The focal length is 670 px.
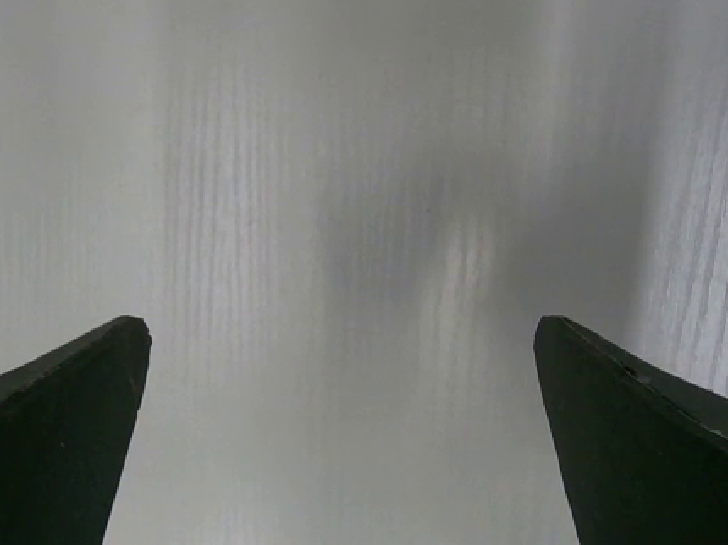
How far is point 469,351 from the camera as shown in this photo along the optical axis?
8.17 inches

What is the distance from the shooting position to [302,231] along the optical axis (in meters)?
0.217

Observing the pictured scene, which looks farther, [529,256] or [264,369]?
[264,369]

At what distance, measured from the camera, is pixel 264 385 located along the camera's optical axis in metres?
0.234

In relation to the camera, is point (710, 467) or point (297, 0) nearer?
point (710, 467)

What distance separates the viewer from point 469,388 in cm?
21.0

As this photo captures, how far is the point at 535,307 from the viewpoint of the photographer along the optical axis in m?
0.198

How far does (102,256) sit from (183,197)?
0.044 m

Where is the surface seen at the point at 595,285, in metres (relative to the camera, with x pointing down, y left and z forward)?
(0.004, -0.066, 0.191)

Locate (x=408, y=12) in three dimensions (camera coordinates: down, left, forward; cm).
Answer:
(-7.6, -1.3, 19.0)

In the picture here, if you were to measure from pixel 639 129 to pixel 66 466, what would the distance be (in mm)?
158

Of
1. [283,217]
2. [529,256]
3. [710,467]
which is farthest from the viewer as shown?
[283,217]

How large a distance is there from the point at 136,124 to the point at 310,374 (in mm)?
106

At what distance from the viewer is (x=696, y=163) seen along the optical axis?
175mm

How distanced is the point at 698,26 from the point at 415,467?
0.510 ft

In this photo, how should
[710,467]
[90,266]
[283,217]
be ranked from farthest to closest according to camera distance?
[90,266]
[283,217]
[710,467]

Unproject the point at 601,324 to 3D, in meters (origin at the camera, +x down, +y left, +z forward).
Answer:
(0.015, -0.069, 0.193)

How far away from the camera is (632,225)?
7.24 inches

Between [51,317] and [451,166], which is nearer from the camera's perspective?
[451,166]

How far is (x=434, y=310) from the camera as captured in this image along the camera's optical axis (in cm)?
20.8

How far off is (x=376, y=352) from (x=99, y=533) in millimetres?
110

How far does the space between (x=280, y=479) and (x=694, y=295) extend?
5.93 inches

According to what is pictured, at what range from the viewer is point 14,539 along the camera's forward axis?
95 millimetres
